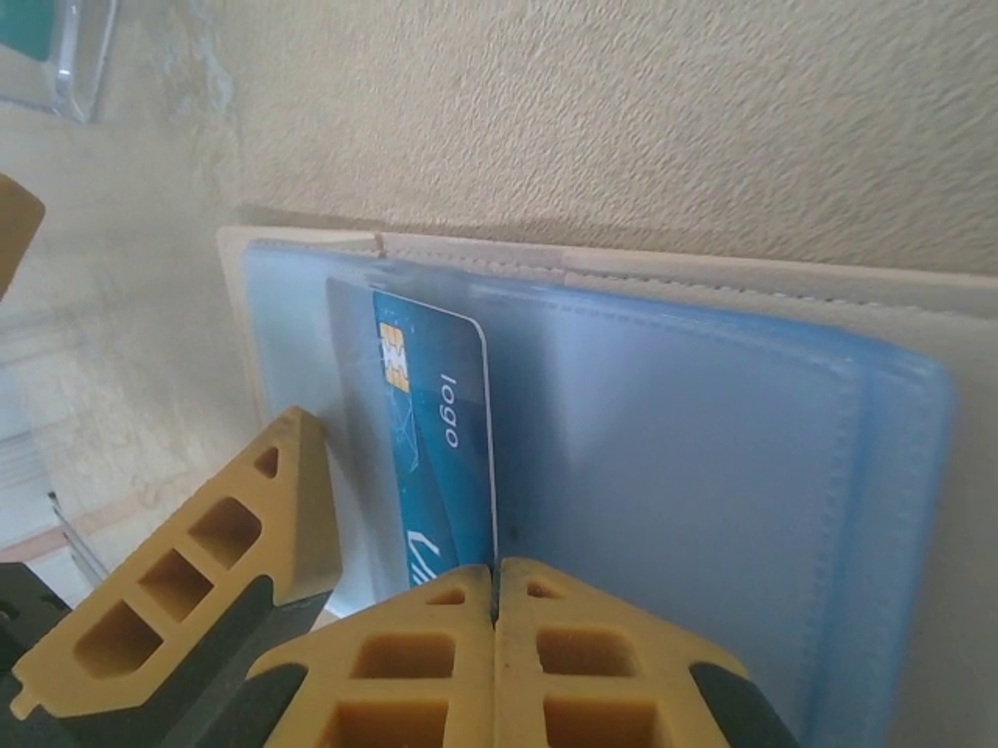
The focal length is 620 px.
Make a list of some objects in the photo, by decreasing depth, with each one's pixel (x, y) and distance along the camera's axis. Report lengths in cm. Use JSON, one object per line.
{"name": "clear plastic container", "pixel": [52, 52], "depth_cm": 18.5}
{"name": "clear blue card holder", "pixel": [764, 488], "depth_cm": 7.4}

